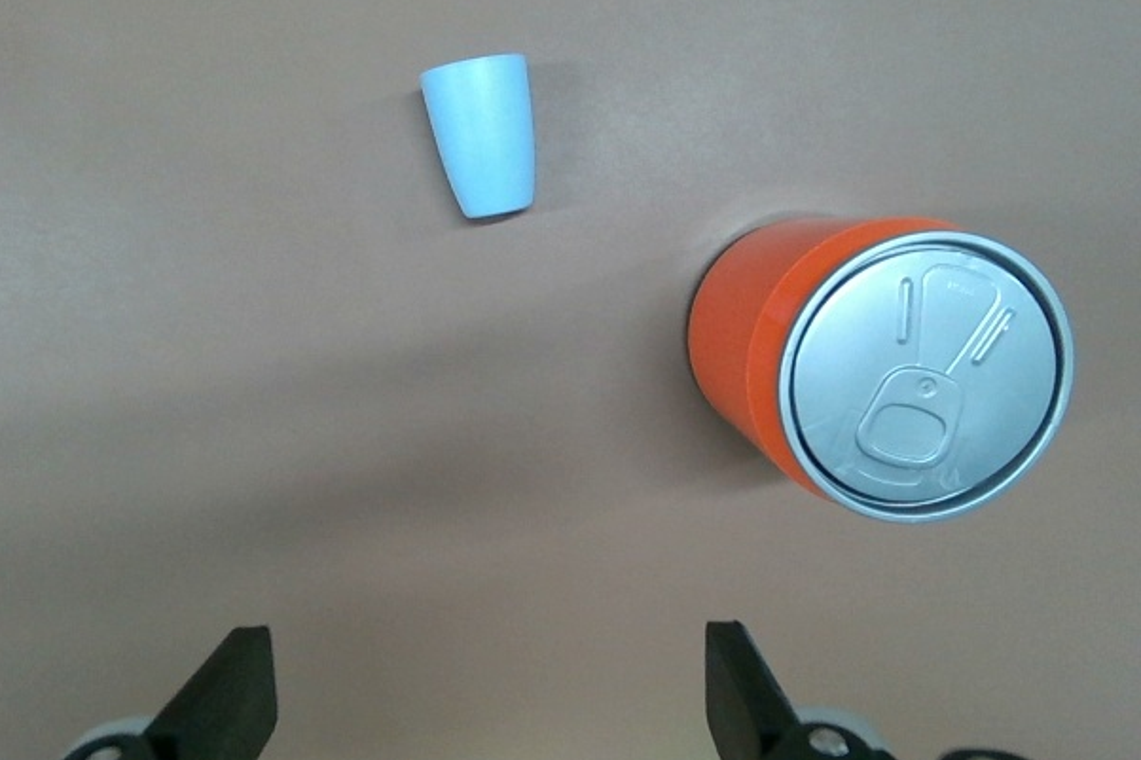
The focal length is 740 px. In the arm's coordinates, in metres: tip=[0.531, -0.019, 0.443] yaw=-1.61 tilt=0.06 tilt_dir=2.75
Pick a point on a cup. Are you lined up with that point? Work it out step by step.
Cup: pixel (478, 99)
Where the gripper would land: (532, 345)
Error right in the picture ≈ -0.033 m
Error up in the picture ≈ 0.183 m
Picture right, in the arm's axes = (cos(yaw), sin(yaw)) = (cos(-1.61), sin(-1.61)) = (-0.039, -0.999)
Picture up, in the arm's axes = (-sin(yaw), cos(yaw)) = (0.999, -0.039)
Move = error right × picture right + error up × picture up = -0.033 × (-0.039, -0.999) + 0.183 × (0.999, -0.039) = (0.184, 0.026) m
New position = tip + move = (0.531, -0.019) + (0.184, 0.026) = (0.715, 0.007) m
Length of the move = √(0.184² + 0.026²) = 0.186 m
Lined up (within 0.02 m)? 0.186 ≥ 0.02, so no
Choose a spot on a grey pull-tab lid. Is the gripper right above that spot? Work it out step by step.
Grey pull-tab lid: pixel (927, 374)
Where the gripper would land: (532, 345)
Error right in the picture ≈ 0.224 m
Error up in the picture ≈ 0.011 m (measured in the arm's xy plane; from this camera angle, the point appears below the landing spot)
Picture right, in the arm's axes = (cos(yaw), sin(yaw)) = (cos(-1.61), sin(-1.61)) = (-0.039, -0.999)
Picture up, in the arm's axes = (-sin(yaw), cos(yaw)) = (0.999, -0.039)
Move = error right × picture right + error up × picture up = 0.224 × (-0.039, -0.999) + 0.011 × (0.999, -0.039) = (0.002, -0.224) m
New position = tip + move = (0.531, -0.019) + (0.002, -0.224) = (0.533, -0.243) m
Length of the move = √(0.002² + (-0.224)²) = 0.224 m
Lined up (within 0.02 m)? 0.224 ≥ 0.02, so no
